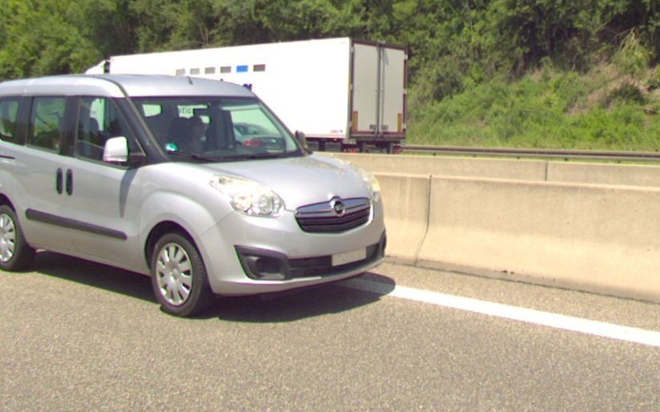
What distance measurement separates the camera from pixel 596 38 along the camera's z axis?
38929 mm

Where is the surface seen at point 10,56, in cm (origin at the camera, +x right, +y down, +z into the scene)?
(-2994, -1378, 7655)

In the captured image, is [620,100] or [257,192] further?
[620,100]

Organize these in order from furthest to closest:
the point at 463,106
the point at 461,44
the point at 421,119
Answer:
the point at 461,44 → the point at 463,106 → the point at 421,119

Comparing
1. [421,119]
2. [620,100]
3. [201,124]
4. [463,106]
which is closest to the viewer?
[201,124]

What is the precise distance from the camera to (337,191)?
6503 millimetres

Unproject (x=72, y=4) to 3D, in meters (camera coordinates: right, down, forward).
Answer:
(-22.67, -17.40, 70.97)

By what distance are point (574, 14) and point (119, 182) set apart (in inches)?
1437

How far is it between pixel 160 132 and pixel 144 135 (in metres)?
0.44

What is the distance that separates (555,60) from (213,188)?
119 ft

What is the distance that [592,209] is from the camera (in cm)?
641

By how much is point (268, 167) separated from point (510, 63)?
35446 millimetres

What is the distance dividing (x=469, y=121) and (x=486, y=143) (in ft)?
13.5

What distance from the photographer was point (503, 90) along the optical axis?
38635 millimetres

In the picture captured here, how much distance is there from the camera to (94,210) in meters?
6.65

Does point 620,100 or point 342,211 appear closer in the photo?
point 342,211

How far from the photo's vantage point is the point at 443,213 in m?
7.51

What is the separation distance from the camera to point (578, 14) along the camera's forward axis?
3681 cm

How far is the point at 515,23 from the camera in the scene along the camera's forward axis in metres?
39.7

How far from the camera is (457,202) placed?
738 centimetres

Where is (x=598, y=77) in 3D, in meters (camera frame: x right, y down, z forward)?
(11.94, -5.50, 34.42)

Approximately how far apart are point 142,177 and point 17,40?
7752 centimetres

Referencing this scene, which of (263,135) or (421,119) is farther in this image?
(421,119)
